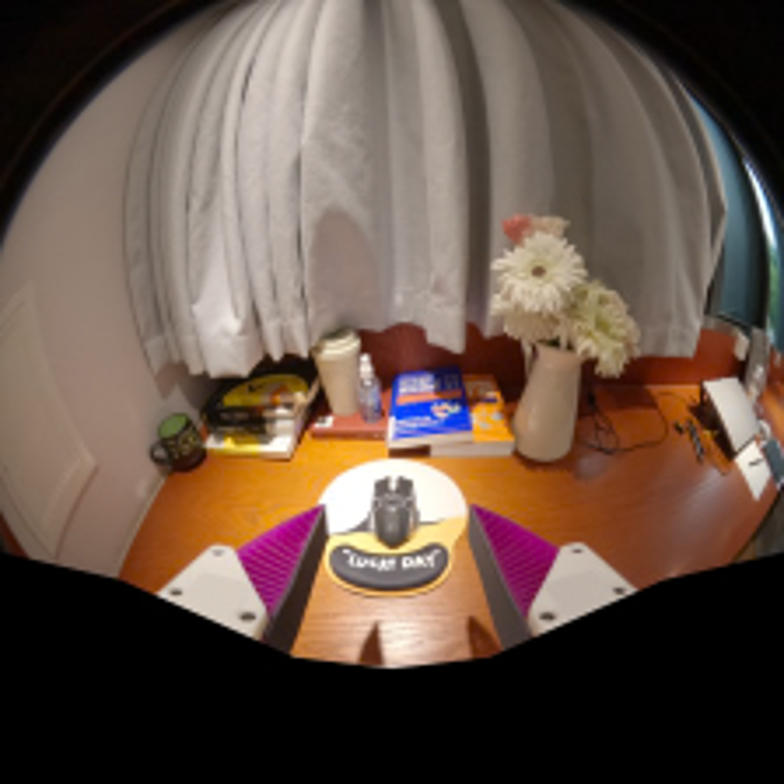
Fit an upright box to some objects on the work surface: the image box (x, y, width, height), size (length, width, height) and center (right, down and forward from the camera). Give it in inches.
mouse pad: [322, 514, 144, 84], [8.1, 4.0, 0.8], [0.3, 8.8, 14.5] in
orange book: [430, 374, 84, 81], [7.9, 5.6, 1.7], [5.9, 1.9, 23.1] in

